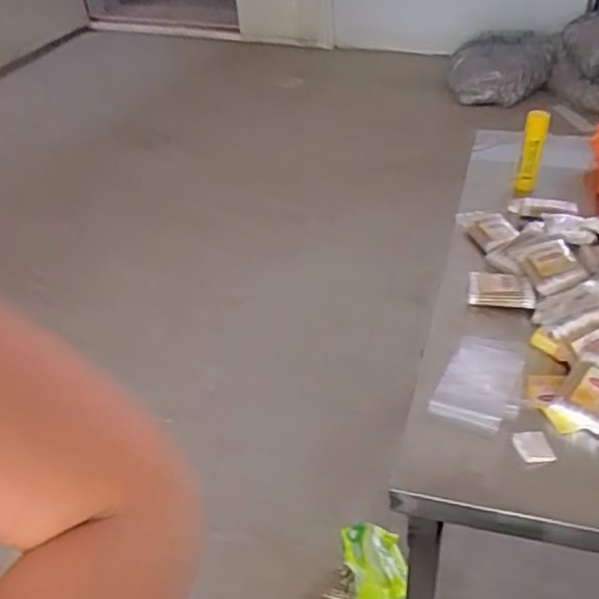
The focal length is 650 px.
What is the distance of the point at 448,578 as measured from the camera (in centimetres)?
95.1

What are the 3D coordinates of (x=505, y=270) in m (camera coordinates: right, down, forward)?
(0.255, -0.034, 0.782)

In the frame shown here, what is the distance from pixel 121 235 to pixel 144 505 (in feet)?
6.152

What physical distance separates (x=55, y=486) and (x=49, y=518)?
1.2 cm

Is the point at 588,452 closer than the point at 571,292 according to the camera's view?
Yes

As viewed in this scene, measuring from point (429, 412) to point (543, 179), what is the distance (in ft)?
2.087

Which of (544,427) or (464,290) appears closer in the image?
(544,427)

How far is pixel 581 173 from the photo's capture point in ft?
3.466

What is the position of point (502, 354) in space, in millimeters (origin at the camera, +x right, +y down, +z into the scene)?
(214, 58, 662)

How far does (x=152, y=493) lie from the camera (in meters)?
0.251

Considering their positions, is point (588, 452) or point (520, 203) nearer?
point (588, 452)

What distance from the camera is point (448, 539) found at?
96.1 cm

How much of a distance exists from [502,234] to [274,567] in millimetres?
628

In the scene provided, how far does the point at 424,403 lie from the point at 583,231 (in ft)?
1.135

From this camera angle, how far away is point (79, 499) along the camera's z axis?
0.771 ft

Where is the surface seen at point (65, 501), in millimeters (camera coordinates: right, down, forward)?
(-82, 71, 231)

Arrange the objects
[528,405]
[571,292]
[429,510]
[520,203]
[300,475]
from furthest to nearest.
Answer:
[300,475], [520,203], [571,292], [528,405], [429,510]

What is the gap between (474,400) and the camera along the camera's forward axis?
0.611 meters

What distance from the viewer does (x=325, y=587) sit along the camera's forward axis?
0.985 m

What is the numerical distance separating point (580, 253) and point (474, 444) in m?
0.339

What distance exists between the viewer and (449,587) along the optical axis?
3.110 feet

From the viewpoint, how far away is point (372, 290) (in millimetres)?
1714

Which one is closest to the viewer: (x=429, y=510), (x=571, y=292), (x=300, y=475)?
(x=429, y=510)
